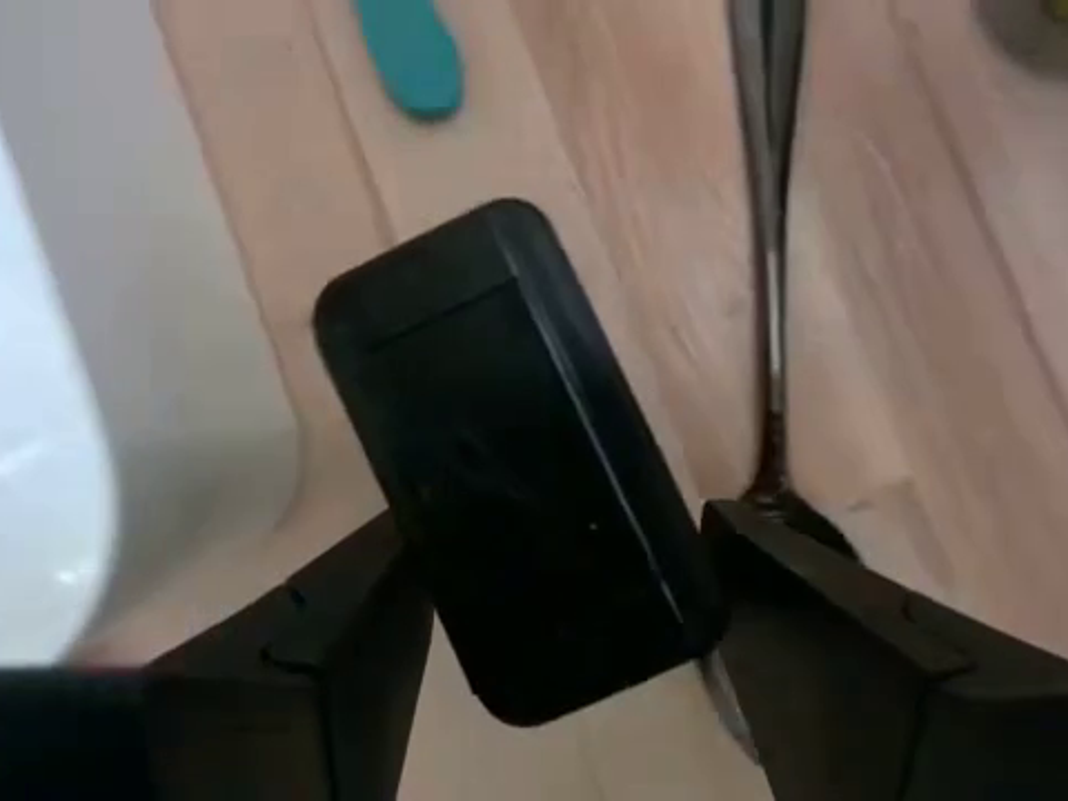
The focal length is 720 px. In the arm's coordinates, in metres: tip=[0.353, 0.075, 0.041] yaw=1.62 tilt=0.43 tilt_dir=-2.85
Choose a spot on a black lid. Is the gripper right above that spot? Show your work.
Black lid: at (506, 455)
Where the gripper would land: (574, 524)
Gap right in the image ≈ -0.007 m
Gap up in the image ≈ 0.011 m
Image right, in the arm's axes = (cos(yaw), sin(yaw)) = (cos(1.62), sin(1.62)) = (-0.049, 0.999)
Image up, in the arm's axes = (-sin(yaw), cos(yaw)) = (-0.999, -0.049)
Move = gap right · image right + gap up · image up = -0.007 · (-0.049, 0.999) + 0.011 · (-0.999, -0.049) = (-0.011, -0.008) m
Target = tip + move = (0.353, 0.075) + (-0.011, -0.008) = (0.342, 0.067) m
Distance to move = √((-0.011)² + (-0.008)²) = 0.014 m
Lined up (within 0.02 m)? 0.014 < 0.02, so yes
